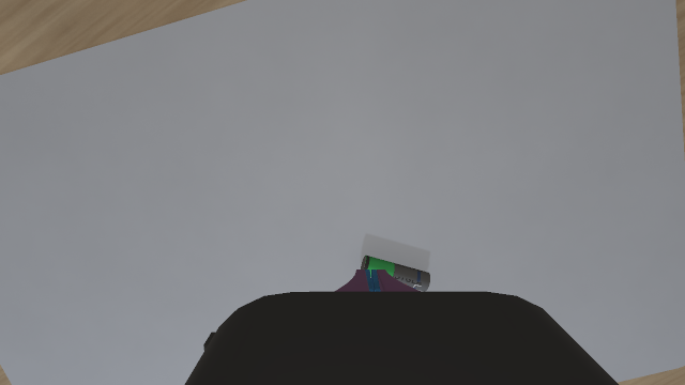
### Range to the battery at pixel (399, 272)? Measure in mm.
roughly 230 mm

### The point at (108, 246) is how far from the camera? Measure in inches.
roughly 9.4 in

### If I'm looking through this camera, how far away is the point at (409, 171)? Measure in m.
roughly 0.228 m

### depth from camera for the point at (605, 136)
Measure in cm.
roughly 22.5 cm

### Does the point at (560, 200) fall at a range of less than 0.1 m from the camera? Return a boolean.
false

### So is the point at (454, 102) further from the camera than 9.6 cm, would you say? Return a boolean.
true

